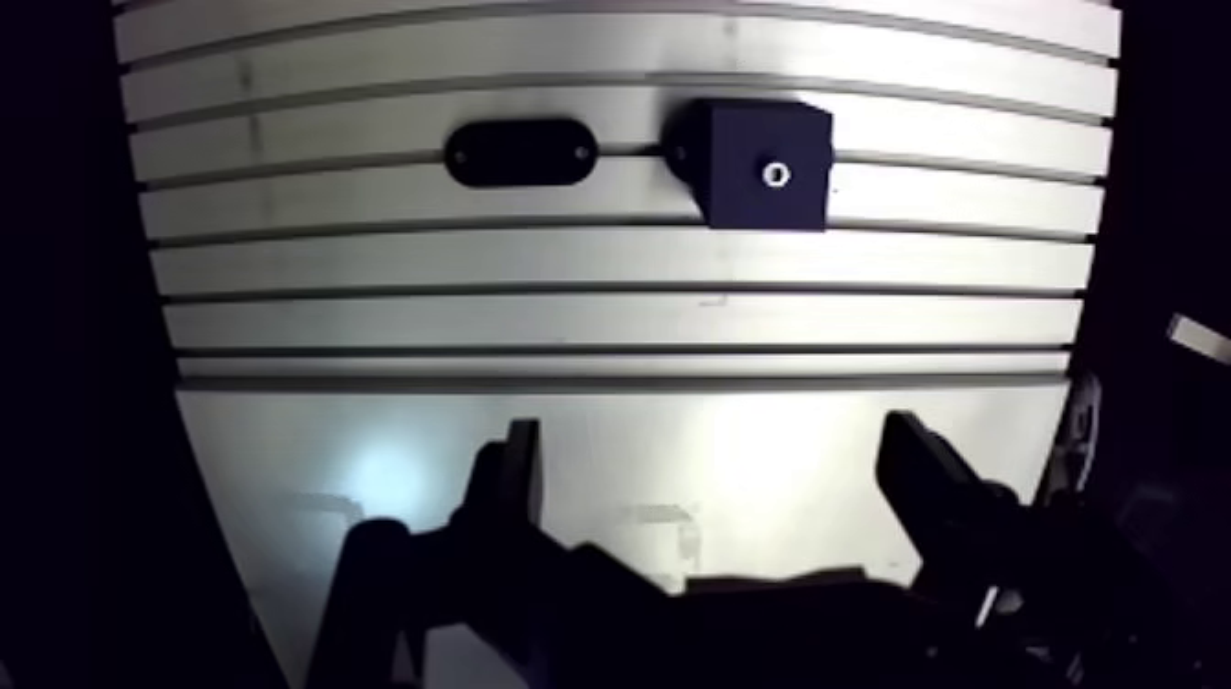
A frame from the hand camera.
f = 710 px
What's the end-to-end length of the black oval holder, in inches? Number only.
4.2
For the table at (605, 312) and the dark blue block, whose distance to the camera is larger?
table
